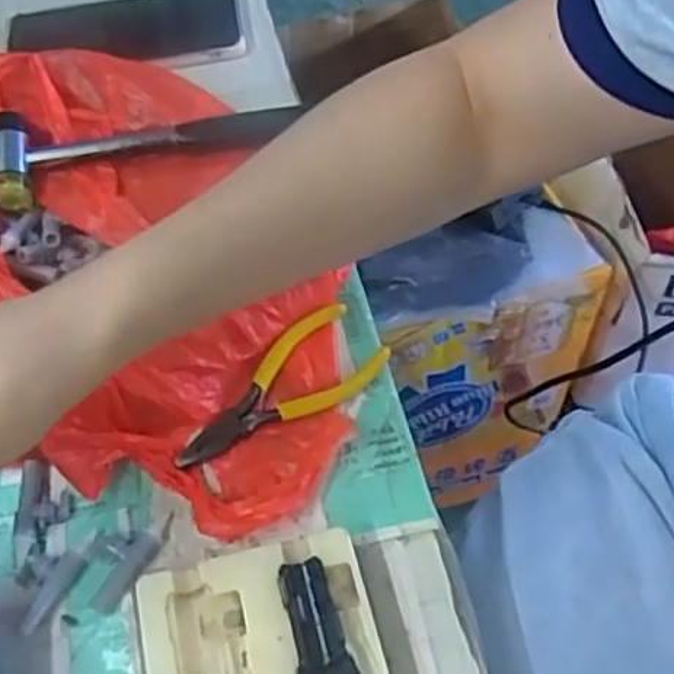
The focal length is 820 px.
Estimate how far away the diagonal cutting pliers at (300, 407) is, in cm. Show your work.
Edge pixels: (179, 468), (344, 304)
True span across the line of sight ≈ 11.2 cm
Span in the image = √((344 − 179)² + (468 − 304)²) = 233 px
Distance from the camera = focal length × true span ÷ span in the image = 820 × 11.2 ÷ 233 = 39.4 cm
